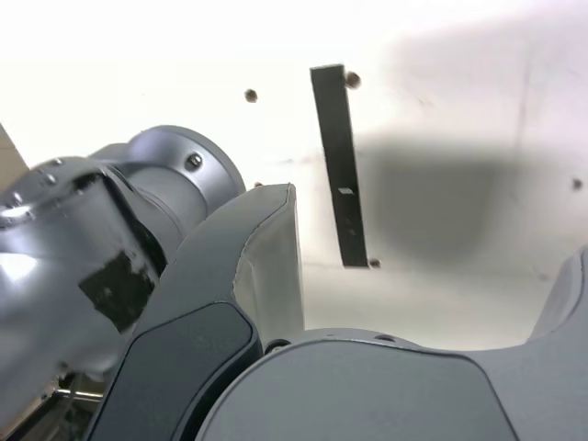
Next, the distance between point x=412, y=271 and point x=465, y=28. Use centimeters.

I'd say 16.2 centimeters.

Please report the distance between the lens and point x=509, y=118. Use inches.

The depth is 7.6 inches.

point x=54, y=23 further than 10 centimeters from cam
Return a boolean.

true

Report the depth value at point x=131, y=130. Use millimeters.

I'd say 268 millimeters.

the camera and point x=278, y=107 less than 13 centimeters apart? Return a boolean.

false

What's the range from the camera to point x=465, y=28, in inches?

Approximately 6.9 inches.

